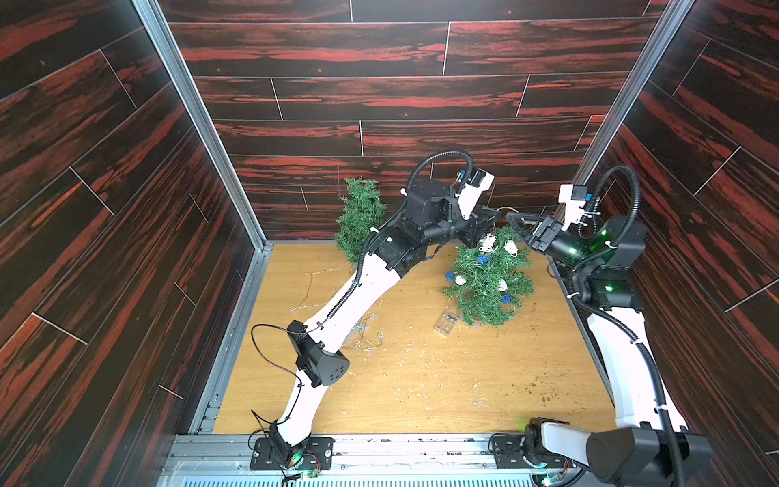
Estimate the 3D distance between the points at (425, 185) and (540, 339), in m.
0.72
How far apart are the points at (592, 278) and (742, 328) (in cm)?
32.9
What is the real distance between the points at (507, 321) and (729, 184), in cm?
51.8
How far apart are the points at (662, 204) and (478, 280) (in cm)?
47.2
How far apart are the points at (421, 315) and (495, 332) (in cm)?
24.1
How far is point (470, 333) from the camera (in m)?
0.96
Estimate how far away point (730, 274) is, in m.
0.58
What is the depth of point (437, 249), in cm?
61.7
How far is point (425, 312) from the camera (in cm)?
101.3
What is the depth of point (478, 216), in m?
0.56
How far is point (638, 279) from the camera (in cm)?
78.8
